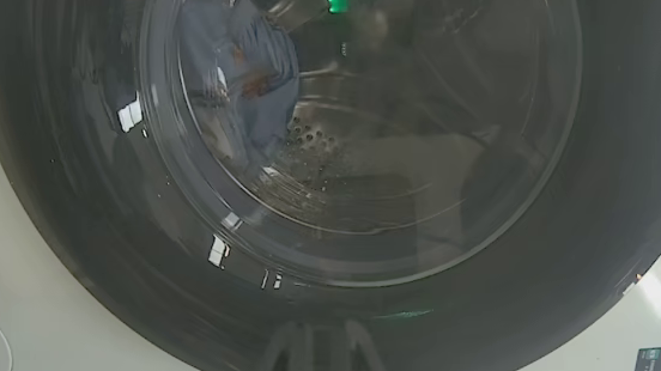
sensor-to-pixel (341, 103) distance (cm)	44.6
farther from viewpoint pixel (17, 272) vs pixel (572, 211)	pixel (17, 272)
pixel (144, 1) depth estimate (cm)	40.6
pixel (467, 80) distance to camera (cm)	42.9
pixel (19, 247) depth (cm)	47.3
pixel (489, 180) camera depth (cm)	43.6
